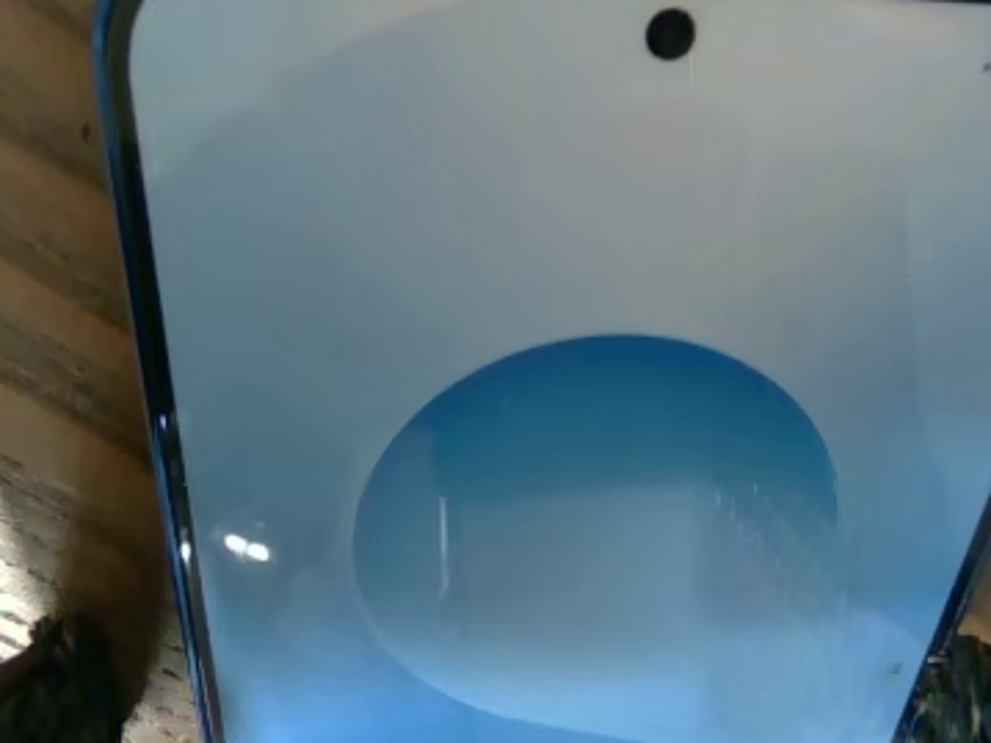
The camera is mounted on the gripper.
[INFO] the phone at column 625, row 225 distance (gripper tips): 5 centimetres
